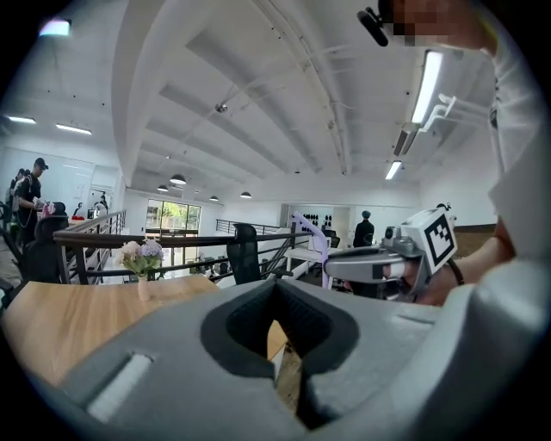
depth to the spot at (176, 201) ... 5.85 m
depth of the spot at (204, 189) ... 6.49 m
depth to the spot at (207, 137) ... 3.62 m
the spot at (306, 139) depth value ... 3.58 m
